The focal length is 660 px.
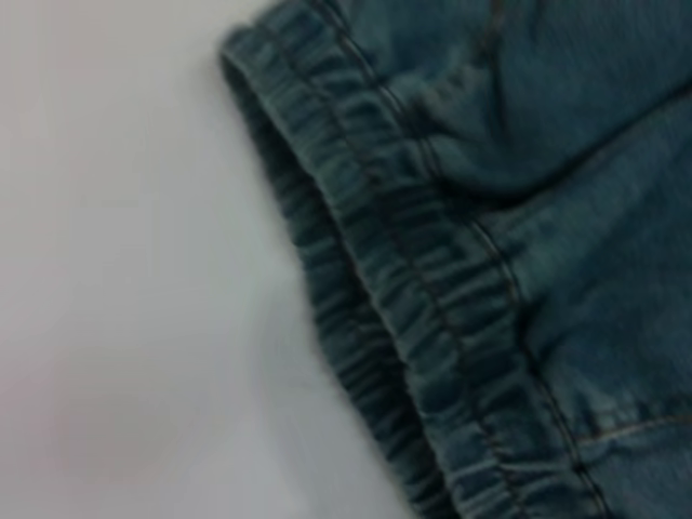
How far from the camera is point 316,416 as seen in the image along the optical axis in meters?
0.236

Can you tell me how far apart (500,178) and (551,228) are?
0.026 m

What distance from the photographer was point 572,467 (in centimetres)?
22.1

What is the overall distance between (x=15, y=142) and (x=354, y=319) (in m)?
0.158

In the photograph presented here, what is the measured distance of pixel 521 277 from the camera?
0.227 metres

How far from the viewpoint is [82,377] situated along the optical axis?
248 mm

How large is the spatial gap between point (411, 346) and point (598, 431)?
0.068 meters

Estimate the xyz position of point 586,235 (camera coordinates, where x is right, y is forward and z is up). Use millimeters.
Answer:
(86, 231, 10)

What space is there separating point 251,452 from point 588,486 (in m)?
0.115

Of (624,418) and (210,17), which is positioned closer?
(624,418)

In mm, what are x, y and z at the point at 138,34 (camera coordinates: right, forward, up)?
(-83, 276, 95)

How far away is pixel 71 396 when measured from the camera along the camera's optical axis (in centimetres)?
24.7

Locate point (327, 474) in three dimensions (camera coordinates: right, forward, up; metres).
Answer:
(-0.004, 0.232, -0.074)

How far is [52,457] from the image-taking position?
24.3 centimetres

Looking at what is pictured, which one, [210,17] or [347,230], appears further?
[210,17]

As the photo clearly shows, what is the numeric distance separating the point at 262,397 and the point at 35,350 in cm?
8.9

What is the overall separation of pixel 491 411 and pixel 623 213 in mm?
83

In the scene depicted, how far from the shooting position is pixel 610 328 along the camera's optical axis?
231 mm

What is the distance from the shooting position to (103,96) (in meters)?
0.271

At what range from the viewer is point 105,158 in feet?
0.870
